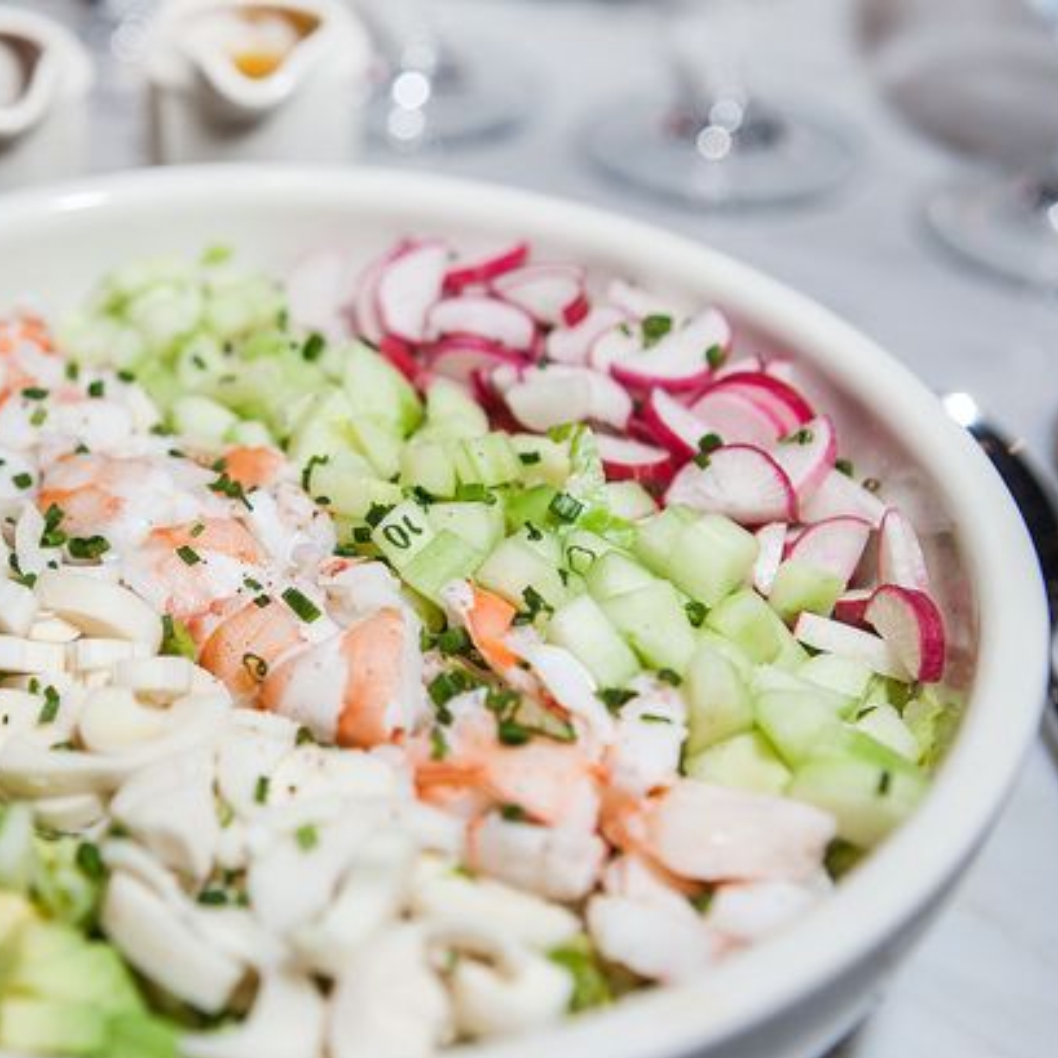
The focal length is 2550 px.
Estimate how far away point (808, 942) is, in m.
0.382
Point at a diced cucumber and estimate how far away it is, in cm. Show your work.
Pixel: (860, 785)
Opposite edges: (798, 764), (914, 805)
Size in the image = √((914 - 798)² + (805 - 764)²) = 123 px
True size ≈ 2.1 cm
Distance from the camera = focal length · true size / size in the image = 2550 · 2.1 / 123 = 43.5 cm
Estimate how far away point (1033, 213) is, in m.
0.734
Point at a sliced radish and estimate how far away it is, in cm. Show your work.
Pixel: (735, 485)
Opposite edges: (673, 479), (795, 495)
Size in the image = √((795 - 673)² + (495 - 479)²) = 123 px
True size ≈ 2.4 cm
Distance from the camera = focal length · true size / size in the image = 2550 · 2.4 / 123 = 49.8 cm
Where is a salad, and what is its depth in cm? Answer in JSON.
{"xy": [267, 666], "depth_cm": 46.3}
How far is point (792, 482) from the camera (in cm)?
49.5
